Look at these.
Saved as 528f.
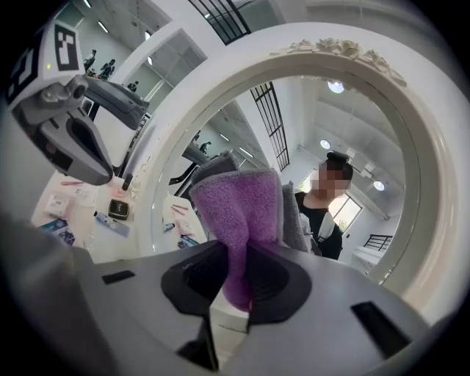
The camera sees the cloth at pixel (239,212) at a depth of 98 millimetres.
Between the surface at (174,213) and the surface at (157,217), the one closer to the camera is the surface at (157,217).
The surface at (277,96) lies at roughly 2751 millimetres from the camera.
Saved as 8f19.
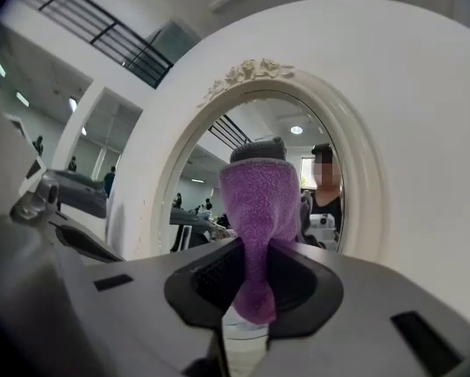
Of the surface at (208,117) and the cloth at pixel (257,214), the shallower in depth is the cloth at pixel (257,214).
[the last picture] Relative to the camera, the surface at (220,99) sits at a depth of 337 millimetres.
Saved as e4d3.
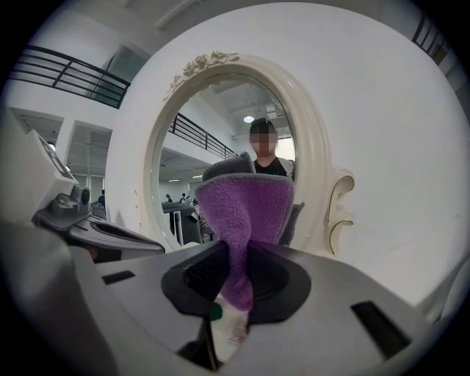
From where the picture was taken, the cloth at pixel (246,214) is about 97 millimetres away.
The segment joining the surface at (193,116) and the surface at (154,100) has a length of 3877 millimetres.
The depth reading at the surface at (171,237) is 320 millimetres.
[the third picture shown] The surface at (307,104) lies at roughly 133 millimetres from the camera.
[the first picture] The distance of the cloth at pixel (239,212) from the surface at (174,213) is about 629 millimetres.
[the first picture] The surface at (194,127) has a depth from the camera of 291 millimetres.
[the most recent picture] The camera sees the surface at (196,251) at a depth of 73 millimetres.
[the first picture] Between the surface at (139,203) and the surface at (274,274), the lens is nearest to the surface at (274,274).
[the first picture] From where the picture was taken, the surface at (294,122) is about 3878 millimetres away.
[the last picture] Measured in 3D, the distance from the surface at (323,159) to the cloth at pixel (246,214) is 133 millimetres.
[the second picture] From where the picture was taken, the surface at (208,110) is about 360 millimetres away.
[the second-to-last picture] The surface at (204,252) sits 82 millimetres from the camera.
